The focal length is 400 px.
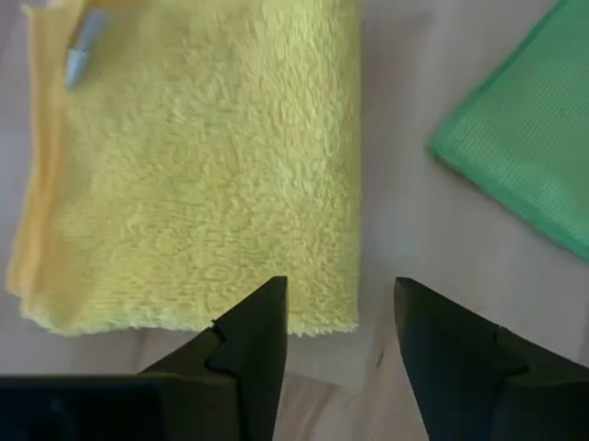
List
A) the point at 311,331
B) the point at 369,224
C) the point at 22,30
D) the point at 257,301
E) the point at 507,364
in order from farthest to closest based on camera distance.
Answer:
the point at 22,30 → the point at 369,224 → the point at 311,331 → the point at 257,301 → the point at 507,364

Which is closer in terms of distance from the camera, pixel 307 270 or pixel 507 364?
pixel 507 364

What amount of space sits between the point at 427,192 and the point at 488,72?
0.063 meters

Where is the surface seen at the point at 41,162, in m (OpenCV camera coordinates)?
(-0.113, -0.026, 0.179)

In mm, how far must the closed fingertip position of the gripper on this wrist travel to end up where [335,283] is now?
45

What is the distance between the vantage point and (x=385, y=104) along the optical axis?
18.1cm

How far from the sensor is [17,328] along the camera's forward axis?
0.182m

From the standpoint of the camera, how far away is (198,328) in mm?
157

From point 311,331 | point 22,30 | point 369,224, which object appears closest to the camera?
point 311,331

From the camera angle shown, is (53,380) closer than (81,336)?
Yes

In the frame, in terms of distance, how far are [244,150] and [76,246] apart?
8.4cm

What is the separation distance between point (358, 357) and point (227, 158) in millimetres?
102

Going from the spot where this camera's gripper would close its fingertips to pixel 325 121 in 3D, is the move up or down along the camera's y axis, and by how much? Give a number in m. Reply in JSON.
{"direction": "up", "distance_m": 0.061}

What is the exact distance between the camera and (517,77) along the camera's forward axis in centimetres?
17.6

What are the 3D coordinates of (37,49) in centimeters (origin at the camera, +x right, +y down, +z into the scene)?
(-11.9, -7.9, 18.6)

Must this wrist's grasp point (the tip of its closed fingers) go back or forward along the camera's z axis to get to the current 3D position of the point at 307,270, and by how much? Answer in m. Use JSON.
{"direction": "forward", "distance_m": 0.047}

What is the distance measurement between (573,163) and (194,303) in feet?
0.562

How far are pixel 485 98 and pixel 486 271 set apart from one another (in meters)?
0.077

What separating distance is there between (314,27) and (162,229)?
106 millimetres

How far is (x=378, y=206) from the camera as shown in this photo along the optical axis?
0.176 metres

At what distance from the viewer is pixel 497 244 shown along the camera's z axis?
0.171 metres

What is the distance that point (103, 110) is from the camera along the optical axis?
7.02 inches

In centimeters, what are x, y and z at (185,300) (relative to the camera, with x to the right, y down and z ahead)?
(-4.3, 3.2, 15.9)

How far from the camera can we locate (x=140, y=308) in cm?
15.9

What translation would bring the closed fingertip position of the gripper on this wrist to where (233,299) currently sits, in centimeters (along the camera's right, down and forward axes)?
(-3.7, 1.1, 4.9)

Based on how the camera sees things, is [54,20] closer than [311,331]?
No

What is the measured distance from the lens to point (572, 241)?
16.5 centimetres
